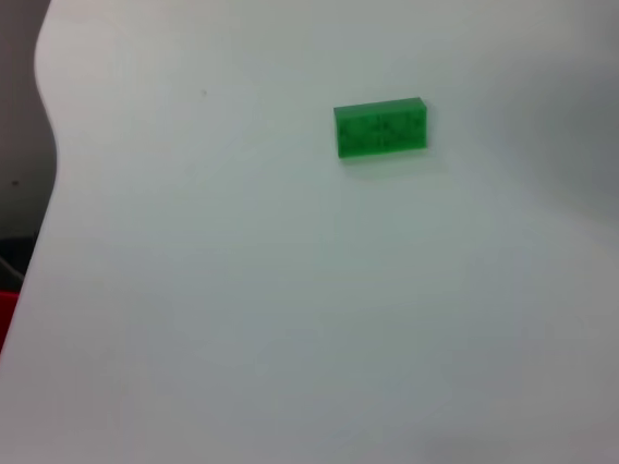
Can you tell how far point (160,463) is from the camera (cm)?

19.8

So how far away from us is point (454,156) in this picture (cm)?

23.3

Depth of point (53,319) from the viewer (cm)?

21.6

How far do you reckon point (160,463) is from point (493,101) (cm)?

16.7

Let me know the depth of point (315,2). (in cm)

26.0

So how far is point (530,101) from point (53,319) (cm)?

18.1

